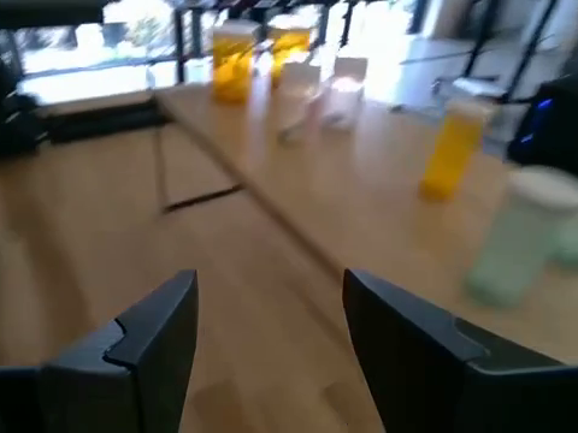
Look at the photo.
1. Viewed upside down, would the bottle at 547,194 look lower in the photo than the white cap at 236,29?
No.
2. On a mirror-reversed display of this view, which side of the bottle at 547,194 would the white cap at 236,29 show up on, left or right?
Right.
3. Approaching the bottle at 547,194 to sweep it over to the white cap at 236,29: come at it from the left or right, in camera terms?
Right.
